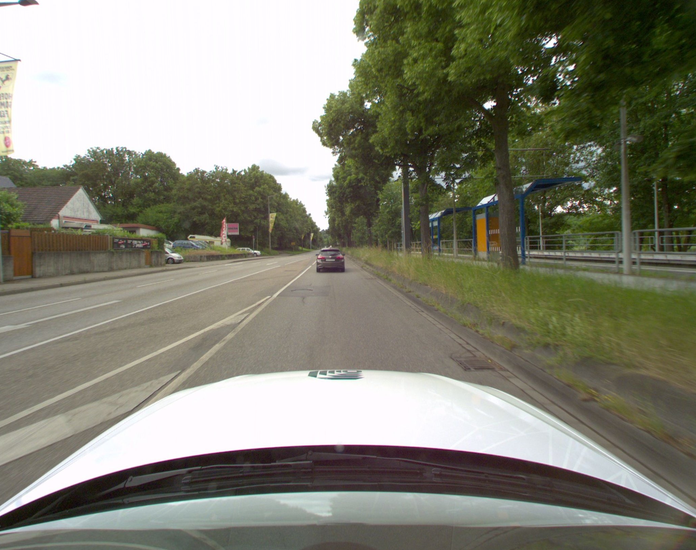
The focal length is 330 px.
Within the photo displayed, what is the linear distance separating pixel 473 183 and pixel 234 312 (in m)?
8.08

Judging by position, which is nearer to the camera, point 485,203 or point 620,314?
point 620,314

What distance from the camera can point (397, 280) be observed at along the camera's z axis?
11741 mm

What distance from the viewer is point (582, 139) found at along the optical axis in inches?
213

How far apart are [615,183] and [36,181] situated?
8289 centimetres

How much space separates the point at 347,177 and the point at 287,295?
71.7ft

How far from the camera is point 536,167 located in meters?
29.2

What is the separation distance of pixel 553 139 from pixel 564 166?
91.7 feet

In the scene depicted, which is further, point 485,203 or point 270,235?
point 270,235

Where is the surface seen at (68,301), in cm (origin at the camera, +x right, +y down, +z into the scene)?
(-820, 77, 927)

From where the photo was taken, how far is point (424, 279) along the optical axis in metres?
10.0

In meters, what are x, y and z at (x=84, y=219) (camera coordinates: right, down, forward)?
(-32.00, -6.59, 37.73)

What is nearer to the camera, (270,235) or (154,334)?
(154,334)

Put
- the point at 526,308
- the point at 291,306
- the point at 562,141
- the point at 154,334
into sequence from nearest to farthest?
1. the point at 526,308
2. the point at 562,141
3. the point at 154,334
4. the point at 291,306

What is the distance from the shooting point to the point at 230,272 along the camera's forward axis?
791 inches

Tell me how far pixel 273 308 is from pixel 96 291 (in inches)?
314

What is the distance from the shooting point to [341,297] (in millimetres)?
10021

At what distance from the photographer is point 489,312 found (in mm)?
5772

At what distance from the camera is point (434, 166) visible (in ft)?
34.5

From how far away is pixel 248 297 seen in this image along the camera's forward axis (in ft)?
33.3

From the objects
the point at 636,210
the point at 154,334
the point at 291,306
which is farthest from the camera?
the point at 636,210

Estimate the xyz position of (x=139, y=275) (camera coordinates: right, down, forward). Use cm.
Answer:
(-1178, 5, 1798)

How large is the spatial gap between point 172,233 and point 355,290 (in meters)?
54.6
